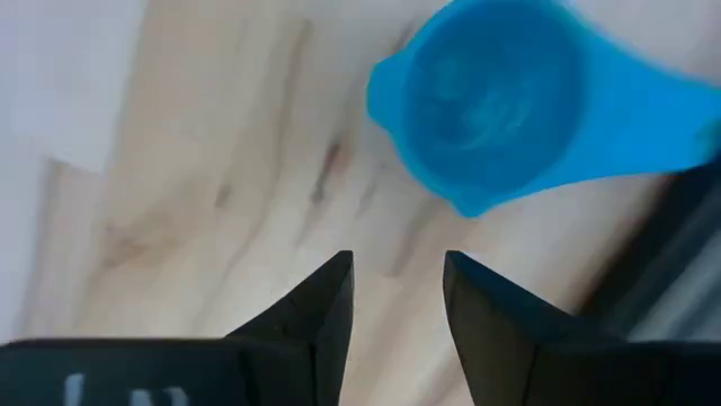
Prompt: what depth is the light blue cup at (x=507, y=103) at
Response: Approximately 13.0 centimeters.

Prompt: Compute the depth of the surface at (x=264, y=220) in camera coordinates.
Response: Roughly 15.8 centimeters from the viewpoint.

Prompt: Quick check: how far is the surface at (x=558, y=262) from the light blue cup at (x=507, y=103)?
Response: My estimate is 9.6 centimeters.

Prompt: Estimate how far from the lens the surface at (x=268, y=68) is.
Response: I'd say 13.7 centimeters.

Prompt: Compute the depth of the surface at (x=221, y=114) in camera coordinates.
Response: 14.1 centimeters or so.

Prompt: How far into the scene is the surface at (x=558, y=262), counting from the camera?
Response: Looks like 18.4 centimeters.

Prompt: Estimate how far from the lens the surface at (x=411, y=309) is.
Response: Looks like 18.4 centimeters.

